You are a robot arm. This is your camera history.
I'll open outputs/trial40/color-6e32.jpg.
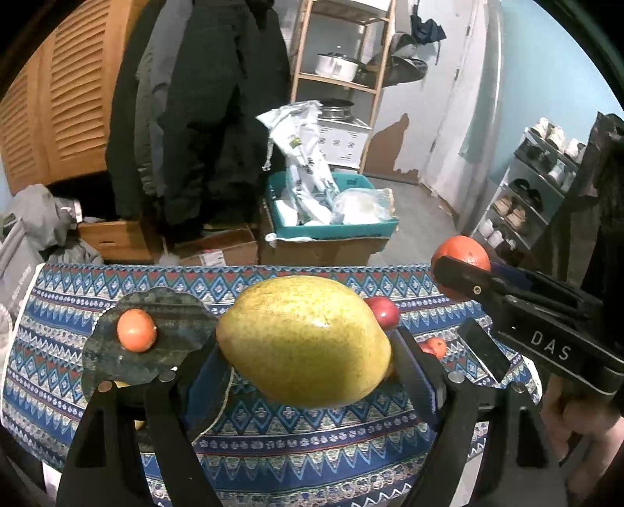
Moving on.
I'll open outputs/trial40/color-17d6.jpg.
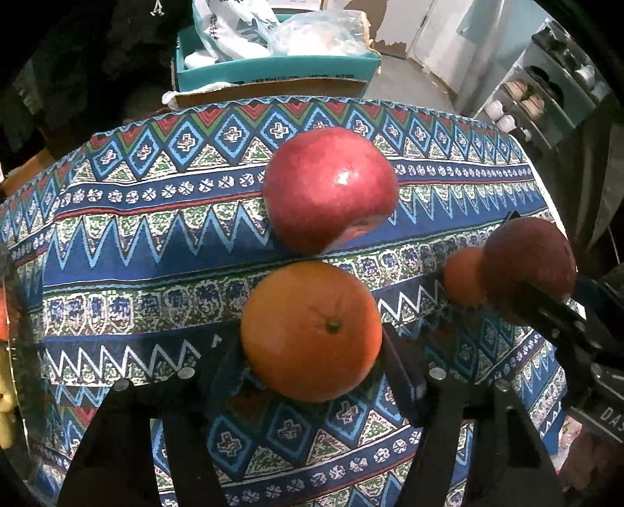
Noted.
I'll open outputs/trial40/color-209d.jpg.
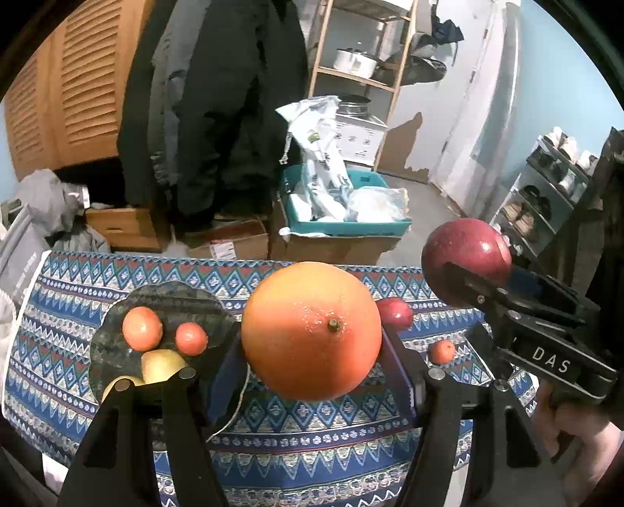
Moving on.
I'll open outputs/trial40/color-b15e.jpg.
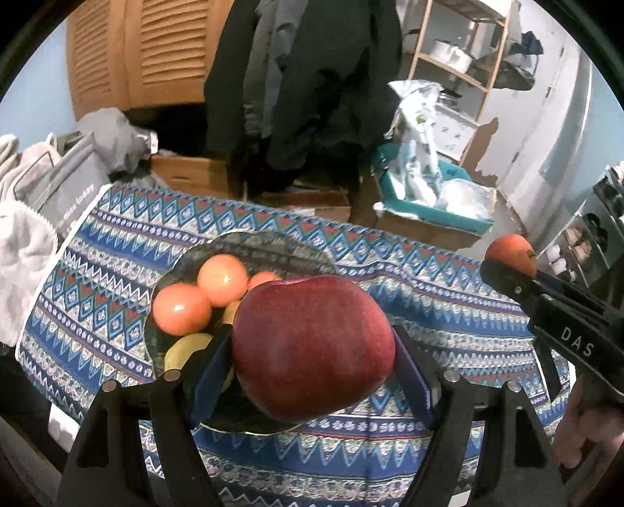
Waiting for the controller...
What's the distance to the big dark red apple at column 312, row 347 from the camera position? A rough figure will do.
7 centimeters
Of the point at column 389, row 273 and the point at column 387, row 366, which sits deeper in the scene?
the point at column 389, row 273
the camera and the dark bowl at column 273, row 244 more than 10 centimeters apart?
yep
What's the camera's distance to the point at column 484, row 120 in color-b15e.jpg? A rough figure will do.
110 centimeters
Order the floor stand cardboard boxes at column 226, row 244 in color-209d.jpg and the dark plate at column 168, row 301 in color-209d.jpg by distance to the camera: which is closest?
the dark plate
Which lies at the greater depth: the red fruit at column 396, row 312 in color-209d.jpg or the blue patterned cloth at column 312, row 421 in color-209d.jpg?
the red fruit
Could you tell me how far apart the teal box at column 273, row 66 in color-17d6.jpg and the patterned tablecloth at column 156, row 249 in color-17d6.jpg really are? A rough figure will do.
32 centimeters
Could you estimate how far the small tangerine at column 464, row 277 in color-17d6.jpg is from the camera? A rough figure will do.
14 centimeters
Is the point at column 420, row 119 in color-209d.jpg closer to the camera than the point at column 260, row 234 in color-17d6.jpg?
nope
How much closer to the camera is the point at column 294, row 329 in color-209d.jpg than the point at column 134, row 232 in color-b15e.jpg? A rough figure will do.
23 centimeters
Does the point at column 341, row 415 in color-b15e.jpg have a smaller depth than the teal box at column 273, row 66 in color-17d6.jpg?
yep
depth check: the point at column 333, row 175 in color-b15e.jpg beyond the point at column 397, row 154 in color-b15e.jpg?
yep
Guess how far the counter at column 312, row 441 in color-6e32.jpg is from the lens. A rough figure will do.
23 centimeters
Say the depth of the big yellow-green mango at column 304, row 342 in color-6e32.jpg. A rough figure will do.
8 centimeters
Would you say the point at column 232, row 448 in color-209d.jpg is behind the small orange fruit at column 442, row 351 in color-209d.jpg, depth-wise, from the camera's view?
nope
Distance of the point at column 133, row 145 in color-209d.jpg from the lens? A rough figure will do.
42 centimeters
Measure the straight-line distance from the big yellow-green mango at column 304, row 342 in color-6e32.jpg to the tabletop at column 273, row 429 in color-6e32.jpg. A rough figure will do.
23 centimeters
